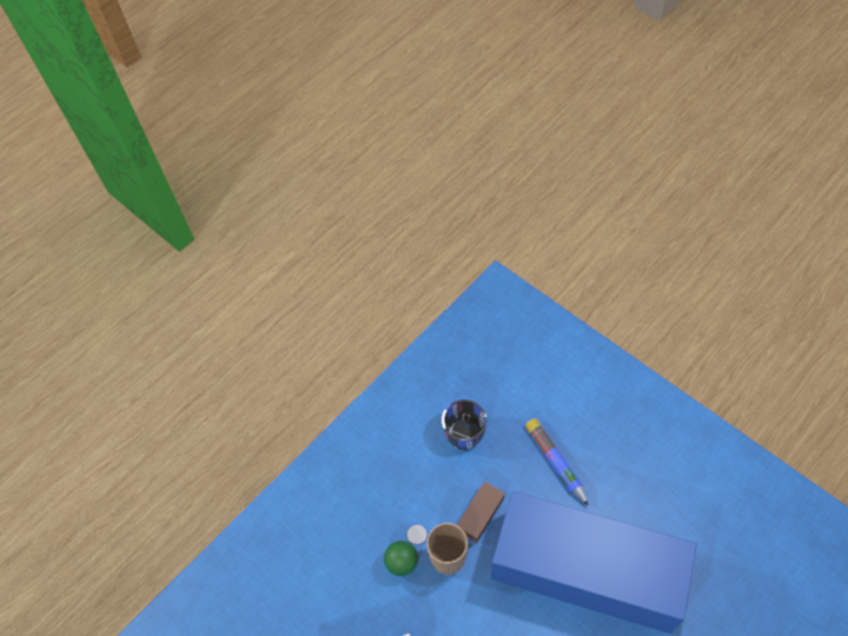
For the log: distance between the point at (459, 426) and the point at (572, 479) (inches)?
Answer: 6.0
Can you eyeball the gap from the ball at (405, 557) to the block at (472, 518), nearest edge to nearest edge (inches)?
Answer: 2.1
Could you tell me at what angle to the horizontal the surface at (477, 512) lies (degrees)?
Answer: 0
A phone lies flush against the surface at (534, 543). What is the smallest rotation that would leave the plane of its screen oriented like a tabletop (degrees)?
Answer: 0
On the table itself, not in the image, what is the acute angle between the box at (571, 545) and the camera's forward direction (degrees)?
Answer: 68
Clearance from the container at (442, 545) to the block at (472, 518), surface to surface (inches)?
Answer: 0.4
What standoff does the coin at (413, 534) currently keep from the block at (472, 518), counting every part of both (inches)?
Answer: 1.4
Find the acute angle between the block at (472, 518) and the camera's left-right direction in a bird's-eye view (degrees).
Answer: 57
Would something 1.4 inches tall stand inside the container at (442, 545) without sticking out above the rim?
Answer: yes
